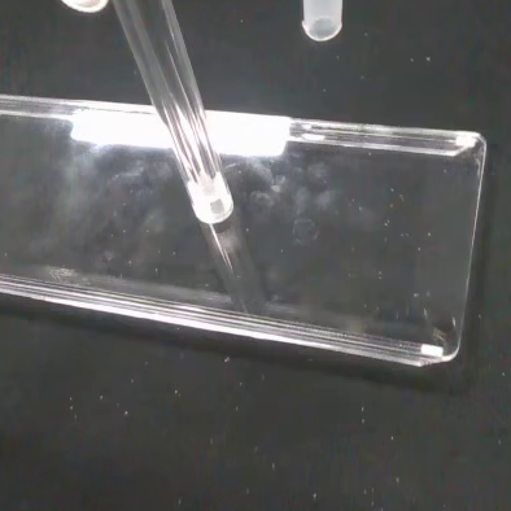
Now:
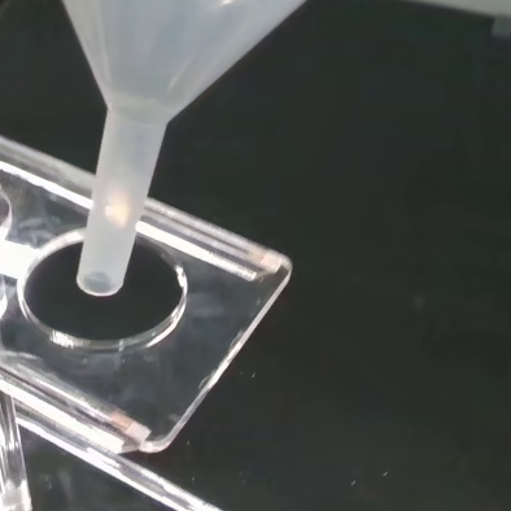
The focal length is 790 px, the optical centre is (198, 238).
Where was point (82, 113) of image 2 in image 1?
out of view
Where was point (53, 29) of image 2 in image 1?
out of view
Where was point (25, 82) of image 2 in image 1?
out of view
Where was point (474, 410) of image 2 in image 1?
out of view
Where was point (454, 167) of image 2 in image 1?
out of view
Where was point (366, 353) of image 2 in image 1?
out of view
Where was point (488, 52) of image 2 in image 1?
out of view
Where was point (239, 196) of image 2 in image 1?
out of view
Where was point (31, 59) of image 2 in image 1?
out of view
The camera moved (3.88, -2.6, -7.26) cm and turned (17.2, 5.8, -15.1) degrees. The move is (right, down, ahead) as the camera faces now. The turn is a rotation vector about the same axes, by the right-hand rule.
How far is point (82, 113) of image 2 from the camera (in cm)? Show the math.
Same point in image 1: out of view, so can't triangulate
Depth by eye ≈ 62.3 cm
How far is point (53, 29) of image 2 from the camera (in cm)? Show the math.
Same point in image 1: out of view, so can't triangulate
Depth by eye ≈ 72.4 cm
